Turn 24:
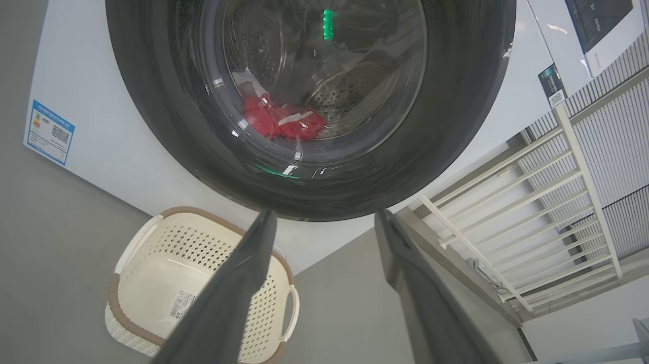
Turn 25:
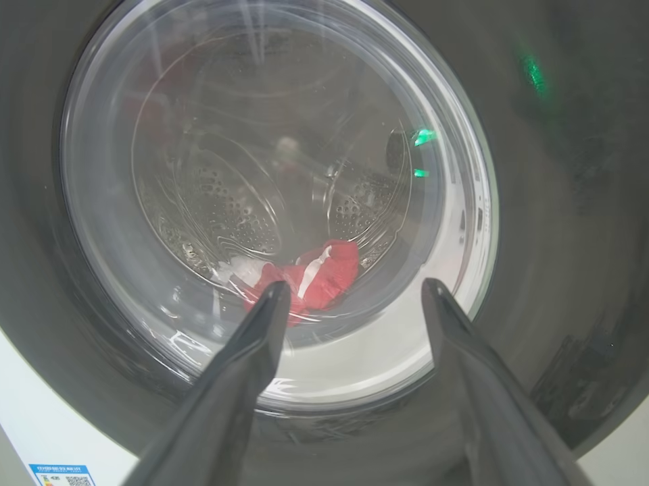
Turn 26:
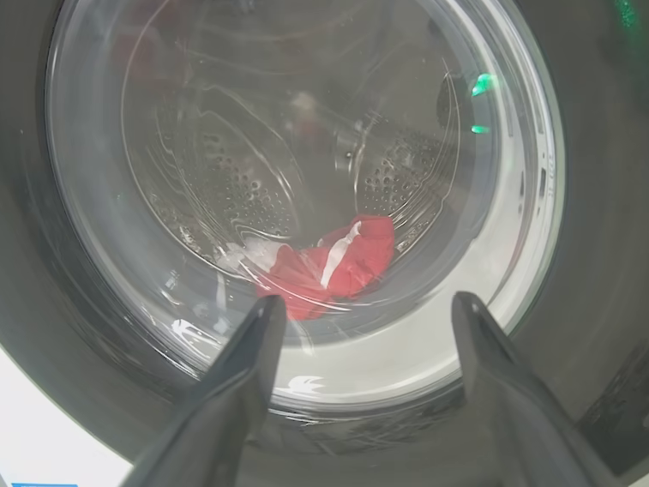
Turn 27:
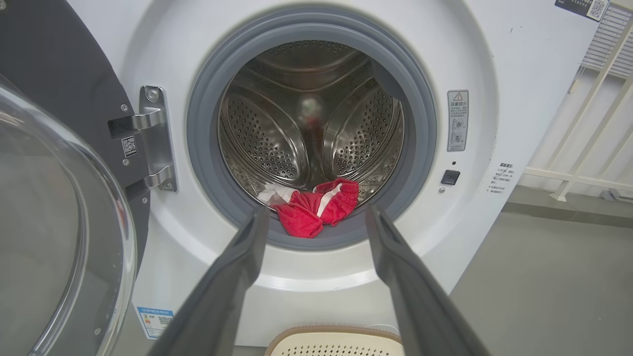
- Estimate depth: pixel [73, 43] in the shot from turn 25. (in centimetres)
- The depth is 22.1 cm.
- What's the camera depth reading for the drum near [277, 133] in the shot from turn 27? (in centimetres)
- Around 66.1 cm.
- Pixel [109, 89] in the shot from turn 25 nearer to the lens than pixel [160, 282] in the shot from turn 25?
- yes
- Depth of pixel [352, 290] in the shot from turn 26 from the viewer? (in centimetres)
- It's 37.3 cm away.
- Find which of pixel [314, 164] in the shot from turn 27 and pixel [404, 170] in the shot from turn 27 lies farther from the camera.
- Pixel [314, 164] in the shot from turn 27 sits farther back.
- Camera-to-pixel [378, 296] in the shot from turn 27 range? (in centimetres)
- Approximately 42.8 cm.
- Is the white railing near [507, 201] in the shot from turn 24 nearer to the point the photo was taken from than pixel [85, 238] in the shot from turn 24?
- no
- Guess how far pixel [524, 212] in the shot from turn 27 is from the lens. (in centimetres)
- The depth is 131.4 cm.
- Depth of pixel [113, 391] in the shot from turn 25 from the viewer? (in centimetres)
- 29.8 cm.
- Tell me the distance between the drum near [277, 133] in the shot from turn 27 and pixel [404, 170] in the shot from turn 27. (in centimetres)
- Somewhere around 40.2 cm.
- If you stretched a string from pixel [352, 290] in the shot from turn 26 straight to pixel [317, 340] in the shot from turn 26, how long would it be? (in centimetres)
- Looks like 5.4 cm.
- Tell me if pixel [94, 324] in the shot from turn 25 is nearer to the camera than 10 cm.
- no
